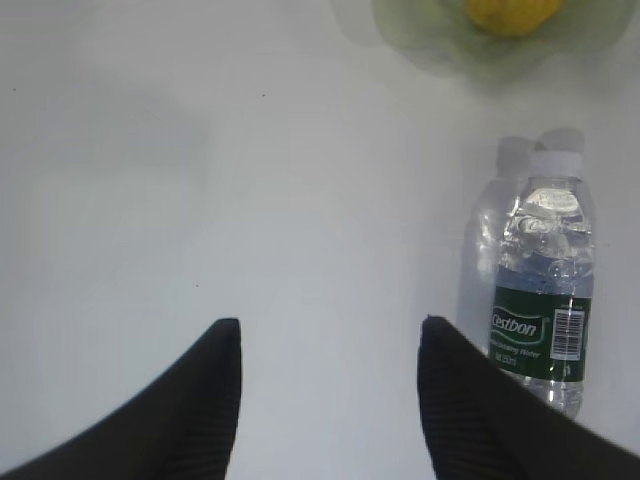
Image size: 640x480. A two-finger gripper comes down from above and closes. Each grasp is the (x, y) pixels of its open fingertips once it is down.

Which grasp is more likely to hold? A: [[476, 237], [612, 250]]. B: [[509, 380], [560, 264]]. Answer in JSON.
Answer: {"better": "A", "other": "finger_hits_object"}

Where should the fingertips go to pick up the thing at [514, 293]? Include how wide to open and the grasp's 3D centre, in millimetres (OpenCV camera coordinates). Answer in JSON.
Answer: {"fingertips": [[480, 267], [601, 283]], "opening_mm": 79, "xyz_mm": [151, 36, 341]}

